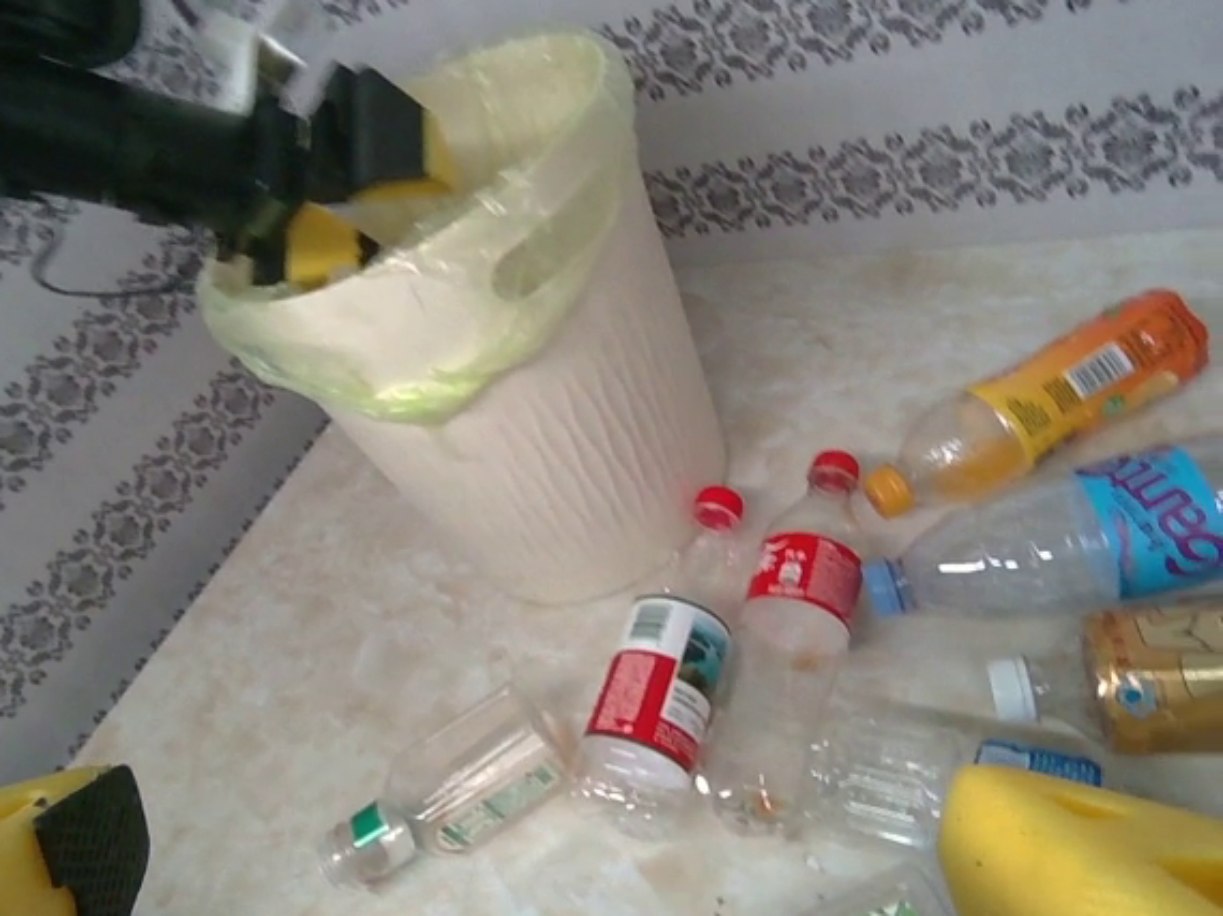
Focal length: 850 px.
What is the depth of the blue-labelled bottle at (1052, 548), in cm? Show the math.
Physical size ≈ 6.7 cm
Edges: (1037, 482), (1067, 610)
Size in the image = √((1067 − 1037)² + (610 − 482)²) = 131 px
Distance from the camera = focal length × physical size / size in the image = 850 × 6.7 / 131 = 43.5 cm
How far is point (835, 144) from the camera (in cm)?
66.3
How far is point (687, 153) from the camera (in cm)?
72.9
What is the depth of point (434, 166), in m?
0.405
